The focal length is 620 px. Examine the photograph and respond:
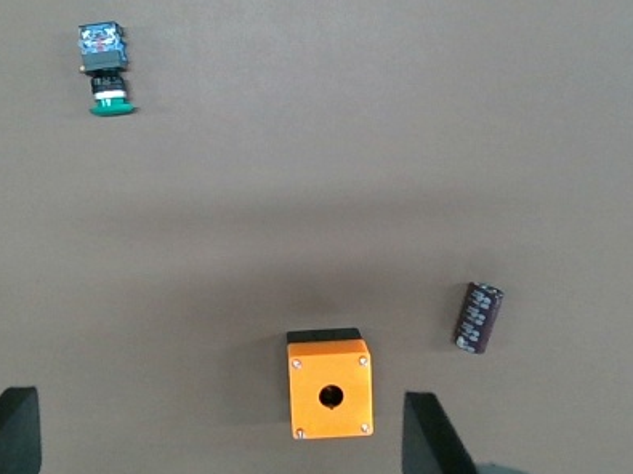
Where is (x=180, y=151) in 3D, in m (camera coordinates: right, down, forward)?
(-0.127, -0.080, 0.566)

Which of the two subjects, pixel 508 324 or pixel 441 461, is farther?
pixel 508 324

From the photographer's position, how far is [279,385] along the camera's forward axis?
2.052 ft

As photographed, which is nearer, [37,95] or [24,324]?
[37,95]

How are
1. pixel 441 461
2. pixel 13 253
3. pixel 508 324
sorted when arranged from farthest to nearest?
pixel 508 324 > pixel 13 253 > pixel 441 461

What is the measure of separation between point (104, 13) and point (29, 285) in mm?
268

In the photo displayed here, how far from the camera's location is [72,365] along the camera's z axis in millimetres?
603

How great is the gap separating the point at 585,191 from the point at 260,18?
0.35 meters

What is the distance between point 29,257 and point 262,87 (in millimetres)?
274

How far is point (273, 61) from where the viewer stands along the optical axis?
0.56m

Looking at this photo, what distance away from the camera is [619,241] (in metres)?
0.62

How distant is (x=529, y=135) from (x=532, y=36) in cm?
9.2

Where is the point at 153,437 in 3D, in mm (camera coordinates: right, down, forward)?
(-164, 200, 627)

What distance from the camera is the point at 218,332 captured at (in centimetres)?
60.8

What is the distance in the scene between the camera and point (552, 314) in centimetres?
63.3

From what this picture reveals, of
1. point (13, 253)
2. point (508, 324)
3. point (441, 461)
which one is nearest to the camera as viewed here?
point (441, 461)

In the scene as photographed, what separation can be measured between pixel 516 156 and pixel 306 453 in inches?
14.11

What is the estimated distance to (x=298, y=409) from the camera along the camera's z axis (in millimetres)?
565

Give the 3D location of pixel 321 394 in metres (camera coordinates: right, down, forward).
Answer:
(0.003, 0.142, 0.578)

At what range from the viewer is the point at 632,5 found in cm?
57.4

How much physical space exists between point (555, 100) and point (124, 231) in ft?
1.39

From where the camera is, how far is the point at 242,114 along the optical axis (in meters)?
0.56
